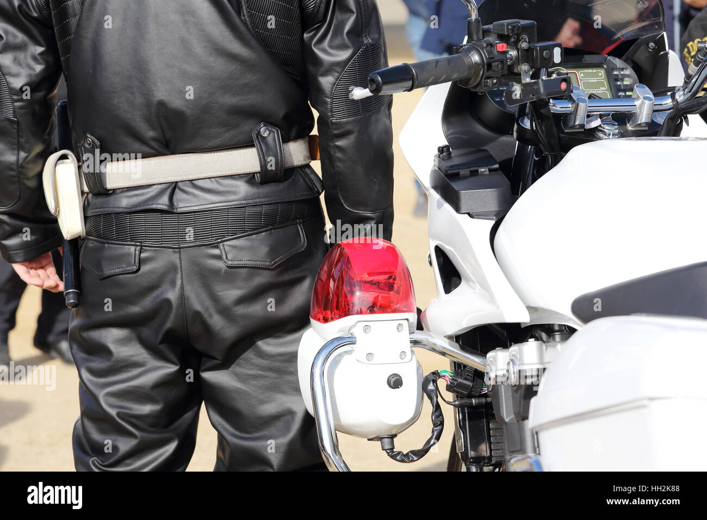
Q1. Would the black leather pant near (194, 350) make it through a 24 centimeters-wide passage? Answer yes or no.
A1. No

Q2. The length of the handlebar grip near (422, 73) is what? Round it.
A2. Roughly 12 centimeters

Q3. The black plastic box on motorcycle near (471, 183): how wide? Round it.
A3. Roughly 11 centimeters

